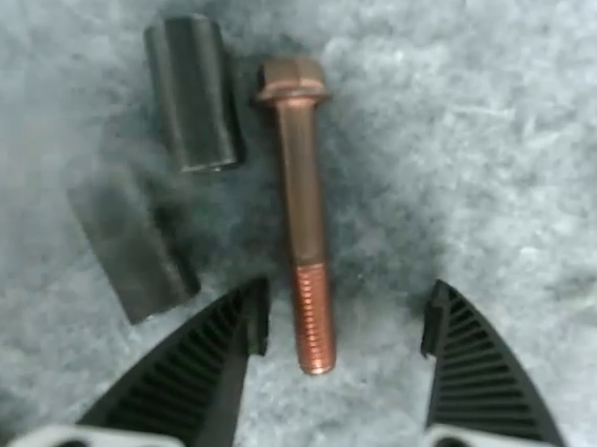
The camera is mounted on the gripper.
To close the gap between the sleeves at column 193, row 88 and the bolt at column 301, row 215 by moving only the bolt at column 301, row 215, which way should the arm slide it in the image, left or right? left
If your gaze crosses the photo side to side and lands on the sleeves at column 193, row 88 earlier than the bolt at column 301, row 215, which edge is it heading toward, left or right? right
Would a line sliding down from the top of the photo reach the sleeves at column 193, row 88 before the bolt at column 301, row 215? yes
